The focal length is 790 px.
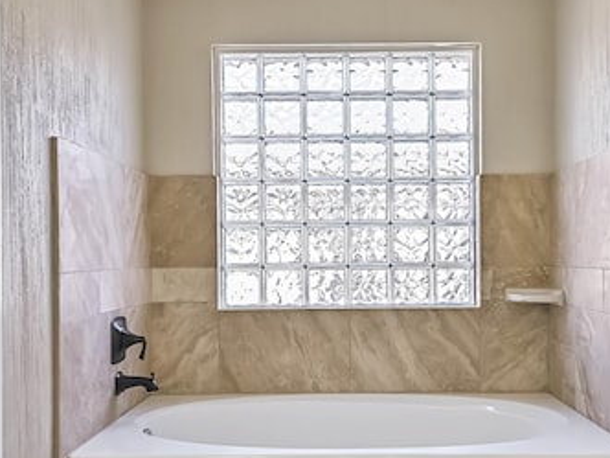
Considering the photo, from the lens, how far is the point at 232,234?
349cm

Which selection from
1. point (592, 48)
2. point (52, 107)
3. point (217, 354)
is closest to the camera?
point (52, 107)

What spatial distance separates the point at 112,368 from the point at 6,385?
901 mm

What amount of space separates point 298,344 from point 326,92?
1111mm

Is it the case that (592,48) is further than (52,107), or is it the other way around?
(592,48)

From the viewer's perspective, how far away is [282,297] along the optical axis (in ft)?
11.4

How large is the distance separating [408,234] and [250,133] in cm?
83

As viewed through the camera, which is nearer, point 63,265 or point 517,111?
point 63,265

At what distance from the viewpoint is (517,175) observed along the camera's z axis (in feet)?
11.2

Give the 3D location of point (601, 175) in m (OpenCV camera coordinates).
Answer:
(1.04, -0.19, 2.71)

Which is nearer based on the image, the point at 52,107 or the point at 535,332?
the point at 52,107

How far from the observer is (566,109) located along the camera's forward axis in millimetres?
3217

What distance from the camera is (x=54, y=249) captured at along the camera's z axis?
92.4 inches

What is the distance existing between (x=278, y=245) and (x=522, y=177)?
43.7 inches

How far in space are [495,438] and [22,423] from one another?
182 cm

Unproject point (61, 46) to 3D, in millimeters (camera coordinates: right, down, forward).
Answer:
(-739, -553, 2454)

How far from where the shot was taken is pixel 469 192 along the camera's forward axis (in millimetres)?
3456

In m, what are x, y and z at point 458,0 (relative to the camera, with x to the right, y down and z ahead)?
(0.67, -1.00, 3.45)

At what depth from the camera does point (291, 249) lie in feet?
11.4

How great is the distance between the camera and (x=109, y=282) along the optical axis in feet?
9.36

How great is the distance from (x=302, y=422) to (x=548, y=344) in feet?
3.63

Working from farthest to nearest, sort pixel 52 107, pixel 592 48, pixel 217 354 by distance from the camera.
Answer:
pixel 217 354, pixel 592 48, pixel 52 107

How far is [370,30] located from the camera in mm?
3456
